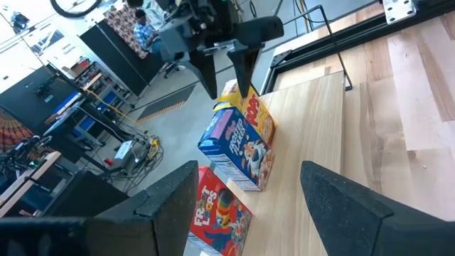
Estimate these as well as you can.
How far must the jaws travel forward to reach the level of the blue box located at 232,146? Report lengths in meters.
Roughly 0.196 m
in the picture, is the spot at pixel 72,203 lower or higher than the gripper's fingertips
Lower
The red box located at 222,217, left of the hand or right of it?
Left
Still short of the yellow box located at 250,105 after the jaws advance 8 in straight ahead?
Yes
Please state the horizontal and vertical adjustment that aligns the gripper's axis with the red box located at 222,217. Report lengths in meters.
0.020 m to the left / 0.144 m down
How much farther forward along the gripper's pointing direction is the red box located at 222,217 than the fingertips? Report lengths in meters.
Roughly 0.136 m
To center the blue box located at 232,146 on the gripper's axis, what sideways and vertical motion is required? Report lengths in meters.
0.006 m to the left / 0.074 m down
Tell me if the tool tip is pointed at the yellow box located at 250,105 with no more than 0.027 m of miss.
No
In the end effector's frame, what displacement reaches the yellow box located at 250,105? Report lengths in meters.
0.024 m to the right / 0.038 m down / 0.281 m forward
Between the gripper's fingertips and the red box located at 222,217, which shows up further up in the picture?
The gripper's fingertips
